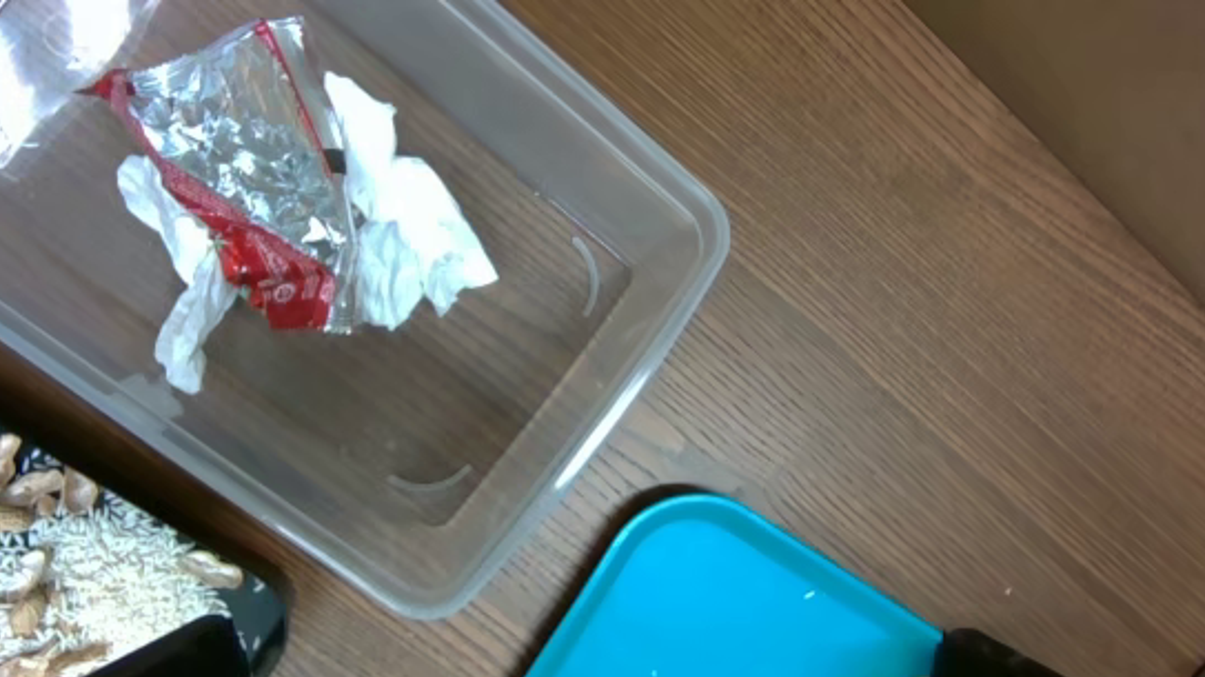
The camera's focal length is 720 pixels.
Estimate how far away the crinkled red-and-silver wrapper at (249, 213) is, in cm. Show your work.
Actual span ≈ 10.6 cm
Endpoints: (195, 54), (288, 327)
Span in the image = √((288 − 195)² + (327 − 54)²) = 288 px
Distance = focal length × actual span / span in the image = 720 × 10.6 / 288 = 26.5 cm
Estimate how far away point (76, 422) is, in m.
0.32
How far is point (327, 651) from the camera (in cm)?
33.5
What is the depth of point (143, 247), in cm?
32.1
